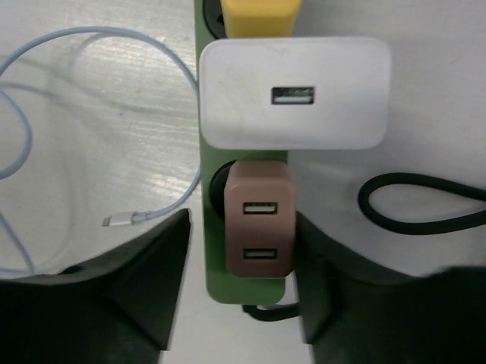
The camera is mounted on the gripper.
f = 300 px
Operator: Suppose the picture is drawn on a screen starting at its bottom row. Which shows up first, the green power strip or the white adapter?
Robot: the green power strip
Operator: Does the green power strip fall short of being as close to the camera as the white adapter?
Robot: yes
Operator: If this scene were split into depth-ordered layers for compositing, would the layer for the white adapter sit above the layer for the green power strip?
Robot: yes
